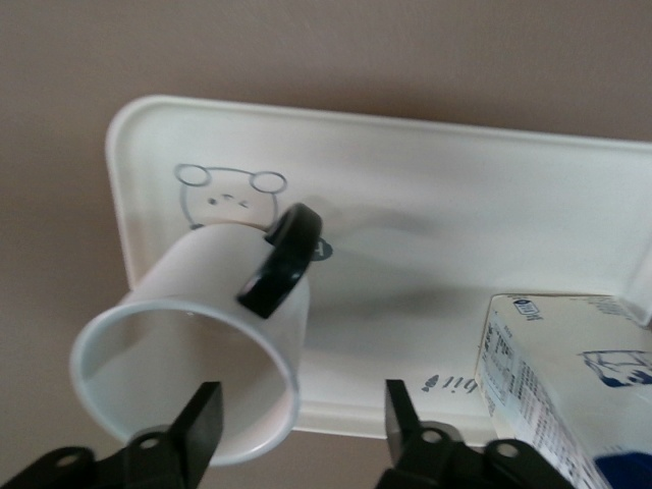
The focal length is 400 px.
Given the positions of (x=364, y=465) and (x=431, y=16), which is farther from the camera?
(x=364, y=465)

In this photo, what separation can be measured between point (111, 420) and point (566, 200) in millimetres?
253

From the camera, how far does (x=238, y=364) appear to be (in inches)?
9.27

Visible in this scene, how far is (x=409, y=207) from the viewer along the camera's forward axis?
0.220 meters

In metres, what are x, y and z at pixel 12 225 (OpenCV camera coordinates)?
(-0.191, -0.014, 0.237)

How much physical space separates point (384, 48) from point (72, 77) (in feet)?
0.515

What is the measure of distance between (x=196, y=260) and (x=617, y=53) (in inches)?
8.65

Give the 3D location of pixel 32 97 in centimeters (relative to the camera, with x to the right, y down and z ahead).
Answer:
(-15.4, -7.9, 20.3)

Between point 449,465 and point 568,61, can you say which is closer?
point 449,465

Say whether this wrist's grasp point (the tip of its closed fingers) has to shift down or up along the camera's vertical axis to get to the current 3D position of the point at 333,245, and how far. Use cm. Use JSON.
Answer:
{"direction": "up", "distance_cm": 6.5}

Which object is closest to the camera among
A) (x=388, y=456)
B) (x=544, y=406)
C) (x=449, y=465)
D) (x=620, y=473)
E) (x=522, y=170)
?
(x=449, y=465)

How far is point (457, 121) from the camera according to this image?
200 mm

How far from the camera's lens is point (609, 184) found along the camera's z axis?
209 millimetres

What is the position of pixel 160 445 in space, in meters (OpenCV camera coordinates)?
(-0.047, 0.055, 0.110)

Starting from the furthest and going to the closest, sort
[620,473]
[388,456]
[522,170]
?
1. [388,456]
2. [522,170]
3. [620,473]

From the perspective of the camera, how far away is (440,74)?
0.191 m

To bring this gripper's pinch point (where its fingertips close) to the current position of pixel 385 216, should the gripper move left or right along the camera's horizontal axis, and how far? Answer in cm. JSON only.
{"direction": "right", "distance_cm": 4.2}

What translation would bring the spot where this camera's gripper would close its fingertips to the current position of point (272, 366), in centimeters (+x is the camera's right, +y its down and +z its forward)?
(-2.2, 0.4, 5.9)

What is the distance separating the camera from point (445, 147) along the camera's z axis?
205 millimetres

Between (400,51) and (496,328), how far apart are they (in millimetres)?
162

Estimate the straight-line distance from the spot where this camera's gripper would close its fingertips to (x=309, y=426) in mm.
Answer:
143

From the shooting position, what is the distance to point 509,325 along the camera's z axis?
0.706 feet

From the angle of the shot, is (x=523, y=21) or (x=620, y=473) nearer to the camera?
(x=620, y=473)

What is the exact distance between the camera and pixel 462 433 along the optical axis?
29.5 cm

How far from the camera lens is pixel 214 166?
213mm

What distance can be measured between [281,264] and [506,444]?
0.098 metres

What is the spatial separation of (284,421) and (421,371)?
0.128 m
